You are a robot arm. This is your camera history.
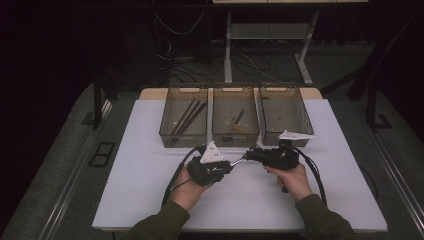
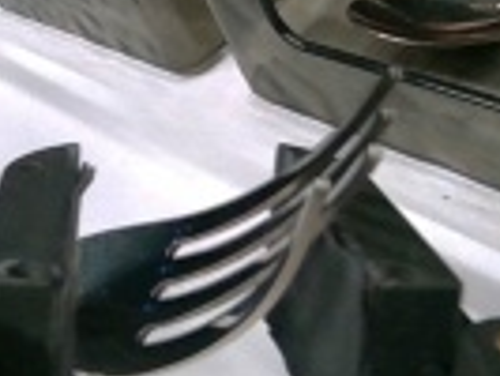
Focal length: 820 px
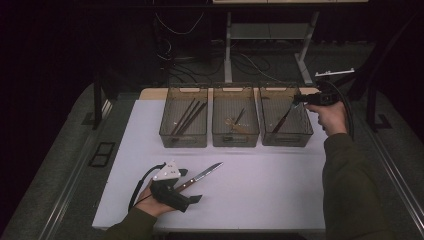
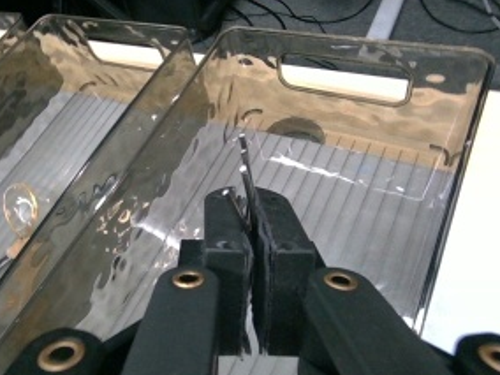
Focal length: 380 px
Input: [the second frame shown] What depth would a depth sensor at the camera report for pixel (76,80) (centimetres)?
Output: Approximately 30.0 cm
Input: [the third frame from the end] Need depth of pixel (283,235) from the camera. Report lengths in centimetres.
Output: Approximately 9.2 cm
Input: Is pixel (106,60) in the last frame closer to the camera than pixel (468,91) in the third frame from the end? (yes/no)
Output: No
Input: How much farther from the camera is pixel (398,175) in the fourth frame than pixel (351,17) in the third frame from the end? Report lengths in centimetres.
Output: 5.0 cm
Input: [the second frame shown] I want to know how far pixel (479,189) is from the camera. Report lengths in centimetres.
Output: Approximately 20.1 cm
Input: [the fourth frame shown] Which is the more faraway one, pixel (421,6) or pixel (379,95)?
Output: Pixel (421,6)
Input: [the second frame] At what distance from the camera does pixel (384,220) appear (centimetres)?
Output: Approximately 8.9 cm
